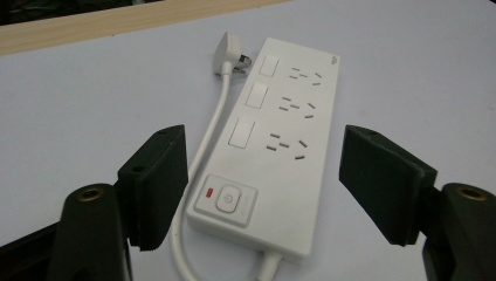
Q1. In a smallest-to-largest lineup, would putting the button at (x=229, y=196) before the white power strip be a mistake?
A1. No

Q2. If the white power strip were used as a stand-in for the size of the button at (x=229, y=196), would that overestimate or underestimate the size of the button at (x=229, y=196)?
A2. Overestimate

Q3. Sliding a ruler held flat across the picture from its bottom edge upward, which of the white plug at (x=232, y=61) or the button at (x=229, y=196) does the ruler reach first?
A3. The button

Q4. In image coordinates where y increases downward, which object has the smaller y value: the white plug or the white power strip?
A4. The white plug

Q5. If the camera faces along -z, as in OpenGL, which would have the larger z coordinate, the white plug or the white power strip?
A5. The white power strip

